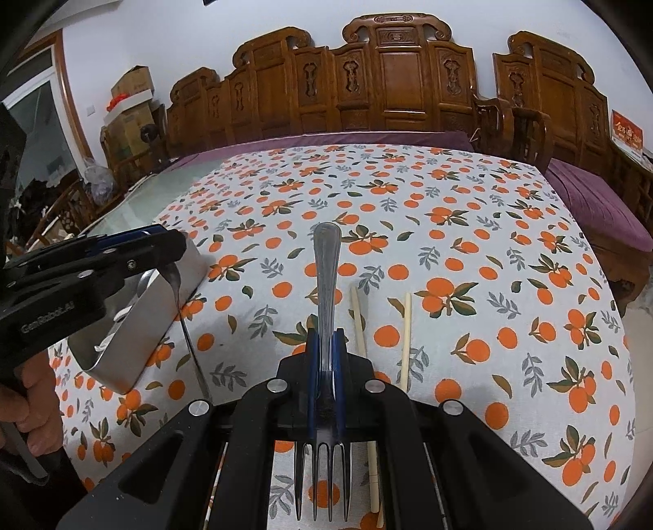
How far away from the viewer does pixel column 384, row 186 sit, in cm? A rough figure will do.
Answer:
About 38 cm.
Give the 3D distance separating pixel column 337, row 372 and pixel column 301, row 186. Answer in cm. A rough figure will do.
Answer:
About 39 cm.
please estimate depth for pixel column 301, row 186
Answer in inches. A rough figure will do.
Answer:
About 17 in.
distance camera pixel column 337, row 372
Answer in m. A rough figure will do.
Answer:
About 0.09 m.
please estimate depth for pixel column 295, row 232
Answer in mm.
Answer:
About 324 mm.
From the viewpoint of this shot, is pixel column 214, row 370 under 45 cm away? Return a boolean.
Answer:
True
